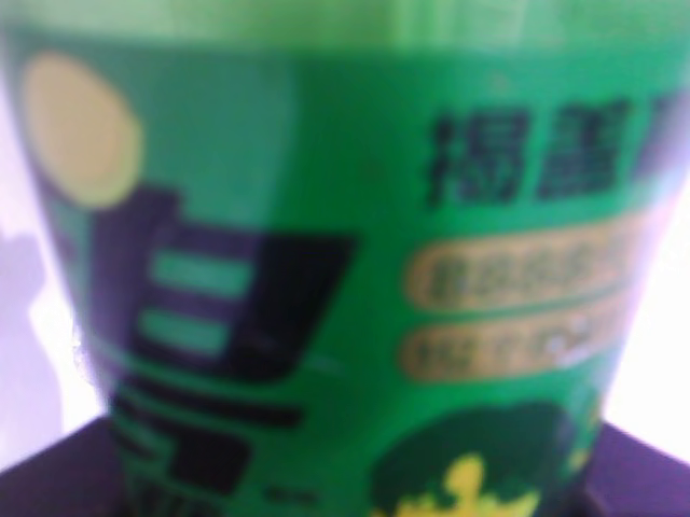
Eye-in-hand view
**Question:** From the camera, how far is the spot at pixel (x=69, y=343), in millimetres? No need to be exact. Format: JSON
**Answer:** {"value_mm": 198}

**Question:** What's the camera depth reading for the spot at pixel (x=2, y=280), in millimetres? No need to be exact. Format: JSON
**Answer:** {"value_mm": 169}

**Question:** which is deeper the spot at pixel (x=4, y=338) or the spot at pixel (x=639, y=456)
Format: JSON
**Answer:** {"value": "spot at pixel (x=4, y=338)"}

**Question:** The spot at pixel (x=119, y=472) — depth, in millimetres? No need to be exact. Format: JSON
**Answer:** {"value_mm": 64}

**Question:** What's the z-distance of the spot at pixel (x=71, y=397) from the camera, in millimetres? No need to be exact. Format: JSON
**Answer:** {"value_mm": 207}

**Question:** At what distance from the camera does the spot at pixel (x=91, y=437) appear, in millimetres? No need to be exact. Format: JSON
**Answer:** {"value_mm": 73}

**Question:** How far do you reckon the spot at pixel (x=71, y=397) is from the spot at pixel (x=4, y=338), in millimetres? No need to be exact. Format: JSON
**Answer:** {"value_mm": 46}

